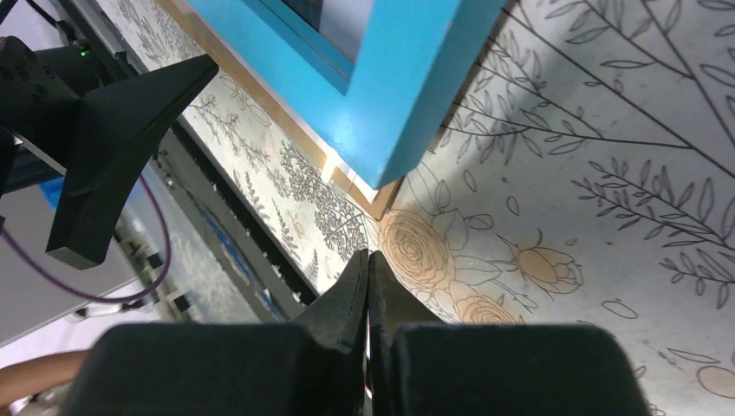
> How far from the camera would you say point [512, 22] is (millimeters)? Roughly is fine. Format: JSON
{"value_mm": 90}
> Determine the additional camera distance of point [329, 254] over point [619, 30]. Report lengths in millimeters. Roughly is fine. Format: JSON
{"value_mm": 136}
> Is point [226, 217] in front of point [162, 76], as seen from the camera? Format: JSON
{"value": false}
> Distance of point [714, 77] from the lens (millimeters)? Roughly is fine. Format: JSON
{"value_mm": 69}
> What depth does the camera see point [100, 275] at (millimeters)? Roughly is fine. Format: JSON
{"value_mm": 2055}
